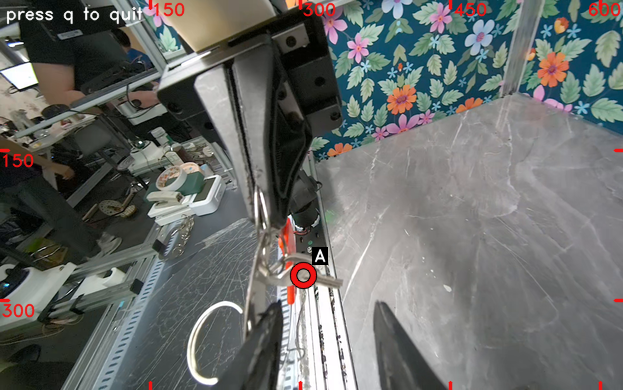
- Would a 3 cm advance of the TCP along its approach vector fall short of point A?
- nope
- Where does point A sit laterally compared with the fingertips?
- left 1.1 cm
